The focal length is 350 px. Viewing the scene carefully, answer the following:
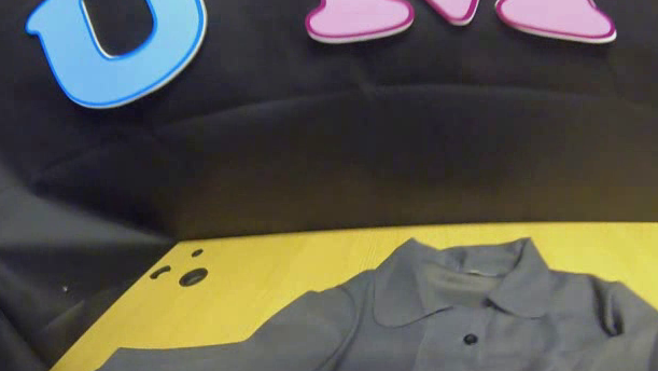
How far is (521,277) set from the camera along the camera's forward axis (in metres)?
0.37

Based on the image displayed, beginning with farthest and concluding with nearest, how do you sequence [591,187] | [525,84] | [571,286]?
[591,187], [525,84], [571,286]

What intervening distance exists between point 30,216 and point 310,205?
565 millimetres

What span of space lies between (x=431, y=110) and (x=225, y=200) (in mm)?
361

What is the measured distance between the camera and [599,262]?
1.251 ft

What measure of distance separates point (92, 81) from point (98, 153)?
15.0cm

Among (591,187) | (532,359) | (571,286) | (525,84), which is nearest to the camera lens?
(532,359)

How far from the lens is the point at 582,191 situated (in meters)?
0.46

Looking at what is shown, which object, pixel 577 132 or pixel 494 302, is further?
pixel 577 132

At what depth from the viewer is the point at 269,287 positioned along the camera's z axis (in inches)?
18.88

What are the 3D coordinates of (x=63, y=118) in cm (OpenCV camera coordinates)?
(-41.2, -15.9, 42.7)

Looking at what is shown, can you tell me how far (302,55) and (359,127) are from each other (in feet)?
0.45

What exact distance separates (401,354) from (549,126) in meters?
0.40

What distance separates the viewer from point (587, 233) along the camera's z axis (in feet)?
1.49

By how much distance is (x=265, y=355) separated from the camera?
1.028ft

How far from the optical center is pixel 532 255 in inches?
16.09

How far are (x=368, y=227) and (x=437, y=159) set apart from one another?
0.18 meters

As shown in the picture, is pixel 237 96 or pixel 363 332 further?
pixel 237 96

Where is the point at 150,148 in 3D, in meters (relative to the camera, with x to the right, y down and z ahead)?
(-0.275, -0.082, 0.493)

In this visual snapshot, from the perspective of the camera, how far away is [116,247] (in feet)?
1.93

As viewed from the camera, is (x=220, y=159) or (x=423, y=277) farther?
(x=220, y=159)

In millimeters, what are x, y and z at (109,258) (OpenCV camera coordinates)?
(-452, 143, 594)

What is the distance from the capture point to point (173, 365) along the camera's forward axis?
0.32 metres
